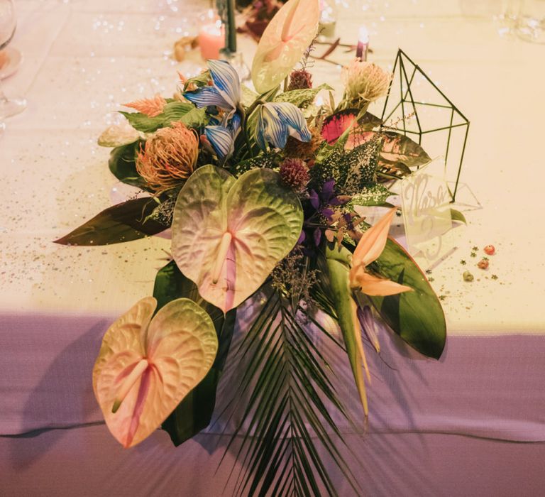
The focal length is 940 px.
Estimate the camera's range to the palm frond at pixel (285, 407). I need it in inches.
46.1
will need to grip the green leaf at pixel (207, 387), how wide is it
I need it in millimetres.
100
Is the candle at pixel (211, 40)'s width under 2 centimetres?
No.
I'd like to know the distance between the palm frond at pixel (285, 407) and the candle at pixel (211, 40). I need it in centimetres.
73.9
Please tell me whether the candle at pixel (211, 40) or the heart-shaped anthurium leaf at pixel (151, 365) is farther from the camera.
candle
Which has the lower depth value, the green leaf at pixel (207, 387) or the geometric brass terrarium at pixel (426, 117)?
green leaf
